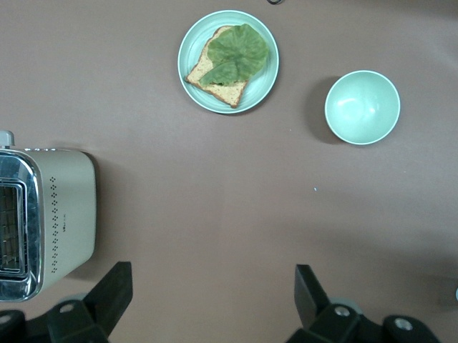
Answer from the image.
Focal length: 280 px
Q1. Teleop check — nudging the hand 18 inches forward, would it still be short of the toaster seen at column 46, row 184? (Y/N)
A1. N

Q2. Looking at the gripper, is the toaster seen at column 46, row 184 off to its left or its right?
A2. left

